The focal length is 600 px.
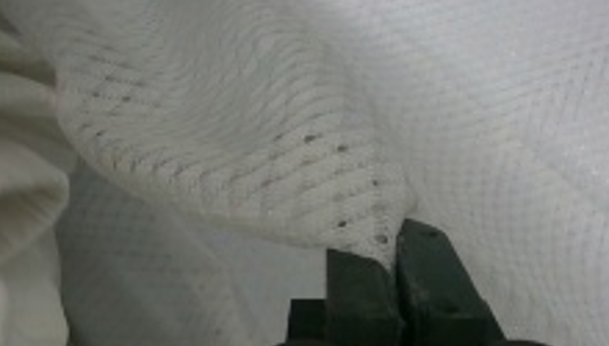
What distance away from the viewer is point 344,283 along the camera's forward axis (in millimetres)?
87

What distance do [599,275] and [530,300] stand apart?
0.026 m

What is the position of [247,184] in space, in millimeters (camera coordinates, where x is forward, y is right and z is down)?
(116, -11, 2)

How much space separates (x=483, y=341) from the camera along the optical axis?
0.241ft

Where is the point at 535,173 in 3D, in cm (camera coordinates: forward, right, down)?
(22.2, 8.6, 0.0)

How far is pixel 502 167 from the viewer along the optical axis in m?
0.224

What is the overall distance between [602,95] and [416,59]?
7.3 cm

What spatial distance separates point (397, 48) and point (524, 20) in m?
0.053

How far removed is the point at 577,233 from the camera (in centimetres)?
21.2

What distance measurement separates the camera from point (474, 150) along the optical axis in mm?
229

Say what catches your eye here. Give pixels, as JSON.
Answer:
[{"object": "mesh bag", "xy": [269, 150]}]

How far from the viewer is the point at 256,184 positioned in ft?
0.377

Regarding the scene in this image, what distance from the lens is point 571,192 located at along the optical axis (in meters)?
0.217

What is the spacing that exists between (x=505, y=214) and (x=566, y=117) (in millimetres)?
46

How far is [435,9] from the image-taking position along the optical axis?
0.254m
